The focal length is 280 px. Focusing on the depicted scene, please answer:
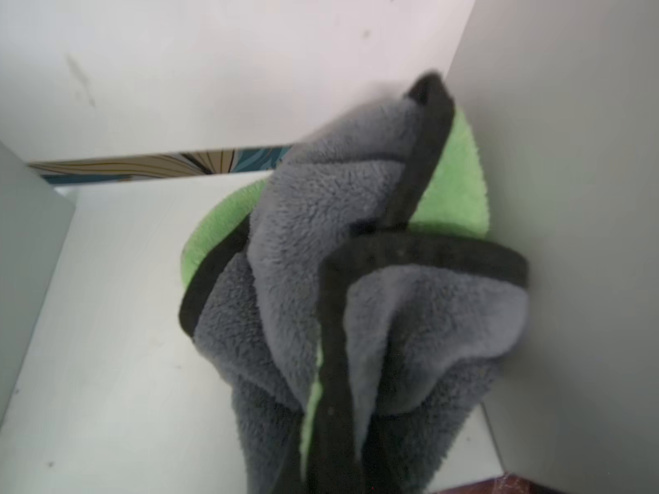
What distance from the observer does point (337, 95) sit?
10.8 centimetres

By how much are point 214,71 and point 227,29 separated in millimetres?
14

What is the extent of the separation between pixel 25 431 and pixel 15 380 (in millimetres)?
19

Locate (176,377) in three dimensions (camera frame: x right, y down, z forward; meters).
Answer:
(-0.061, 0.048, 0.113)

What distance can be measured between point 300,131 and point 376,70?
0.124 feet

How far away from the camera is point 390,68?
0.332 ft

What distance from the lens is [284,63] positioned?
96mm

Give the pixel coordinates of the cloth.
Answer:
[335, 256]

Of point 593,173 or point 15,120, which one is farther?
point 15,120

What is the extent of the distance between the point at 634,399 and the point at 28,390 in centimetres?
18.8

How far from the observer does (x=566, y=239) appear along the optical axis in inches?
2.68

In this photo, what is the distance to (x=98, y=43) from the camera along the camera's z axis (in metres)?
0.087

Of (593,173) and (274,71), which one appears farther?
(274,71)

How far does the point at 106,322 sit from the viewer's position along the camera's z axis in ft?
0.396

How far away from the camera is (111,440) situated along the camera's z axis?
10.3 cm

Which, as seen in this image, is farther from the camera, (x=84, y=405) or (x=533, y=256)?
(x=84, y=405)

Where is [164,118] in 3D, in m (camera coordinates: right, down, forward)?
(-0.064, -0.047, 0.110)

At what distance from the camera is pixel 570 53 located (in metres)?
0.061
